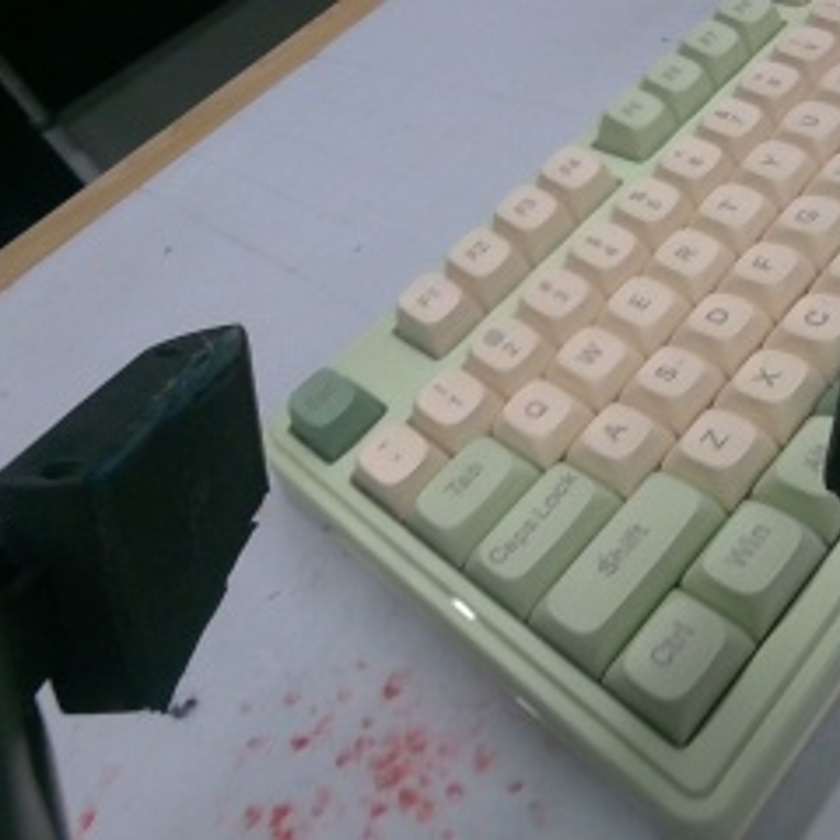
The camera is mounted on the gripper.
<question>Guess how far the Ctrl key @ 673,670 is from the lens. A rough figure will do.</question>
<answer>0.13 m</answer>
